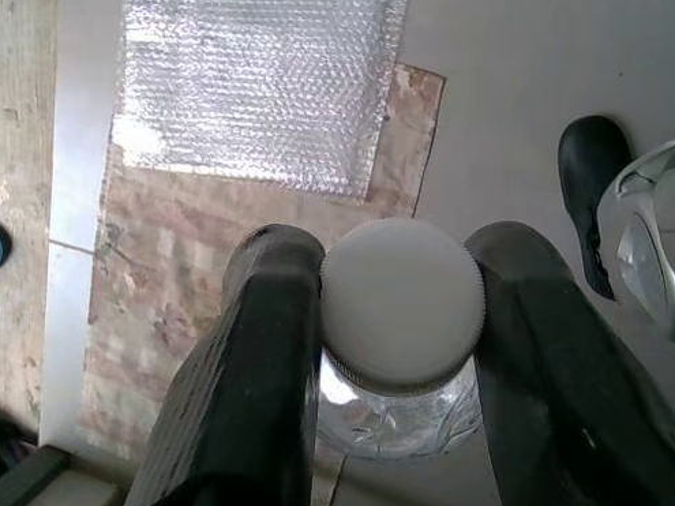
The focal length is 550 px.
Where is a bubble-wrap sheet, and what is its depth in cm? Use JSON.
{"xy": [262, 29], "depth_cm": 60.3}
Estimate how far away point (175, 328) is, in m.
0.748
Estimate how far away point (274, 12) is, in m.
0.597
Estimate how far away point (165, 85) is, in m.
0.645
